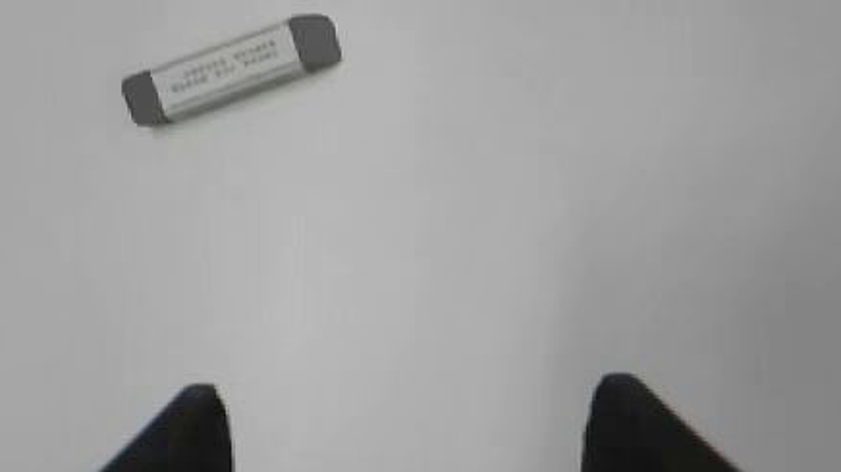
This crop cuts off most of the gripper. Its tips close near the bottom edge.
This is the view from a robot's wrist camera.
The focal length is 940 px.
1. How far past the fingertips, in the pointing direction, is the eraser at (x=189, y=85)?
approx. 171 millimeters
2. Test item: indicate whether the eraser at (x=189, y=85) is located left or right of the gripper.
left
